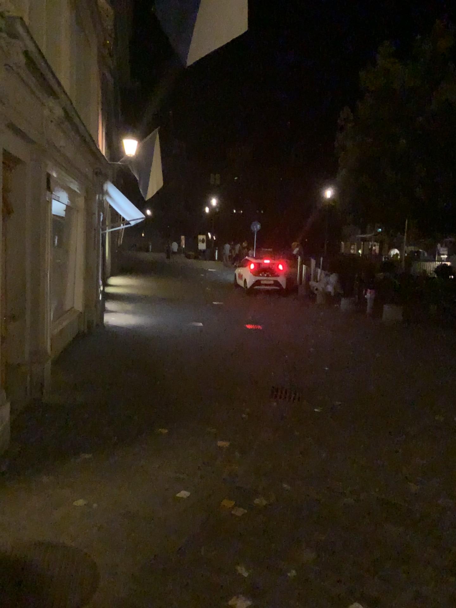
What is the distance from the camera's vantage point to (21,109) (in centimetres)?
420

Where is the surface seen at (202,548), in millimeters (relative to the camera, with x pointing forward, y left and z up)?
(2732, 136, -1355)

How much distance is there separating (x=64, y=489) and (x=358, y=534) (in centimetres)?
187

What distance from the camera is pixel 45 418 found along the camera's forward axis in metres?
4.69

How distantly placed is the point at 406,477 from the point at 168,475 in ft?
5.75

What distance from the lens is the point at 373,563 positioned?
2.67m

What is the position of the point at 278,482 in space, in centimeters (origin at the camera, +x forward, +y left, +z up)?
(361, -36, -132)

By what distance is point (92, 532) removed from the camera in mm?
2822

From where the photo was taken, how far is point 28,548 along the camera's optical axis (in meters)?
2.64

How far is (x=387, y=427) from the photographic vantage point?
489 centimetres

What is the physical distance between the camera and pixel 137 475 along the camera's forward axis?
3.59 m

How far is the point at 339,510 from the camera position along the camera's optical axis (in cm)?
321

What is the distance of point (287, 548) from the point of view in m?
2.77

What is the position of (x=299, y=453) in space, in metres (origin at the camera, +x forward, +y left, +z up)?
(4.17, -0.59, -1.29)
